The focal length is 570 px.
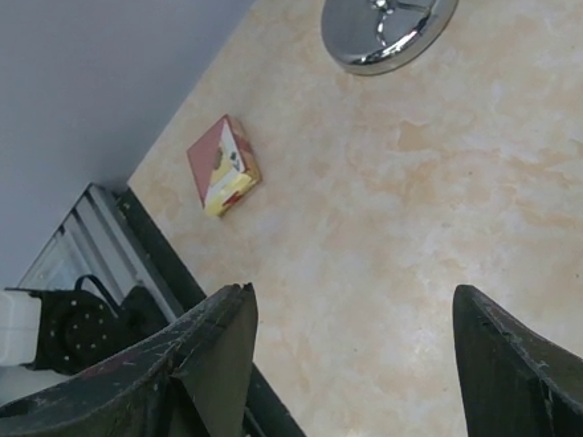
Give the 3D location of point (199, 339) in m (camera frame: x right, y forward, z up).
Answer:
(-0.016, 0.106, -0.022)

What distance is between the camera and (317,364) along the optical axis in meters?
0.47

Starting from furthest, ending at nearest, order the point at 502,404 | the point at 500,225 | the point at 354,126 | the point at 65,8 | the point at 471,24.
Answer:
the point at 65,8 > the point at 354,126 > the point at 471,24 > the point at 500,225 > the point at 502,404

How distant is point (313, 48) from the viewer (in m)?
0.61

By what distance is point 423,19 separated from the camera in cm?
49.9

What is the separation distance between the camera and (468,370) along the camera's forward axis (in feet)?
0.40

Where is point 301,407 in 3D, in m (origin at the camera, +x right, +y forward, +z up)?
(0.009, 0.469, -0.154)

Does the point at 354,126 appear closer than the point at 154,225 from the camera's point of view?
Yes

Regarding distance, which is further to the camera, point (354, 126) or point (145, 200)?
point (145, 200)

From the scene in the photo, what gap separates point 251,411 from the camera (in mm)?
507

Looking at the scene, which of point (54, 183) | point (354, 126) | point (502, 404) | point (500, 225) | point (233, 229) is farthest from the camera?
point (54, 183)

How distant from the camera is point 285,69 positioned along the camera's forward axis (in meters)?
0.62

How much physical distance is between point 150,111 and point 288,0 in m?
0.24

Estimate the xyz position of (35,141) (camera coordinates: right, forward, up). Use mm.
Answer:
(-303, 728, 93)

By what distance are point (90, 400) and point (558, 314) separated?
349 mm

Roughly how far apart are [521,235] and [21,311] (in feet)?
1.25

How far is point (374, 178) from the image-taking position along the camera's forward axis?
0.50 meters

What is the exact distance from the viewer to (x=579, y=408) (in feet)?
0.22

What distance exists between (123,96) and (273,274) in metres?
0.35

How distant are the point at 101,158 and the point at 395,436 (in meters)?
0.55

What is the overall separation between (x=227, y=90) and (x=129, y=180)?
176mm

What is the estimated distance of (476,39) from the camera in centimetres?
47.7
